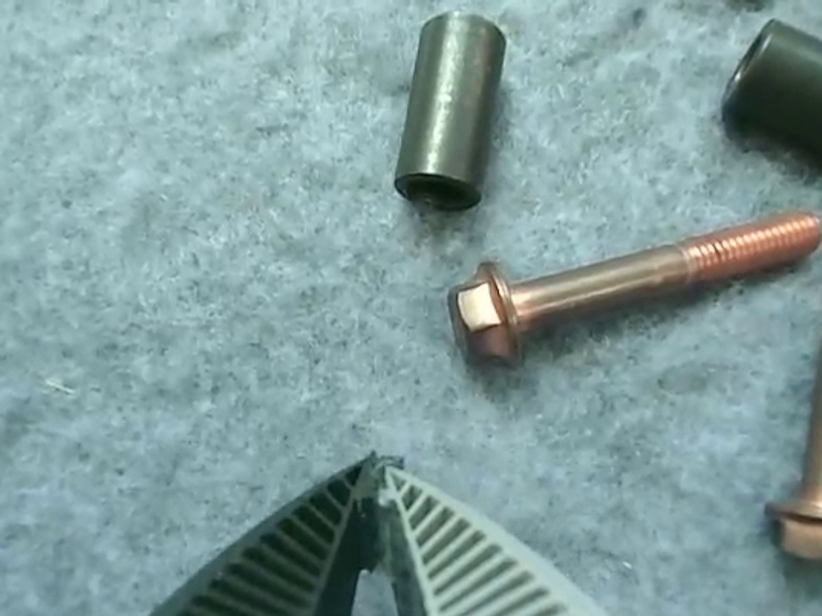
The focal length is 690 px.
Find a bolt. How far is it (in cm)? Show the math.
Pixel: (628, 281)
Edges: (453, 326), (784, 214)
Span in pixels = sqrt((784 - 453)**2 + (326 - 214)**2) = 349 px
Real span ~ 7.0 cm
Depth = focal length * real span / span in pixels = 690 * 7.0 / 349 = 13.8 cm
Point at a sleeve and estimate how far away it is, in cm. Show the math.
Pixel: (452, 109)
Edges: (409, 102), (493, 118)
Span in pixels = sqrt((493 - 409)**2 + (118 - 102)**2) = 86 px
Real span ~ 1.7 cm
Depth = focal length * real span / span in pixels = 690 * 1.7 / 86 = 13.6 cm
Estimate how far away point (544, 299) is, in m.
0.130
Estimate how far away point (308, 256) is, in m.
0.145
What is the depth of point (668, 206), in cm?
14.3
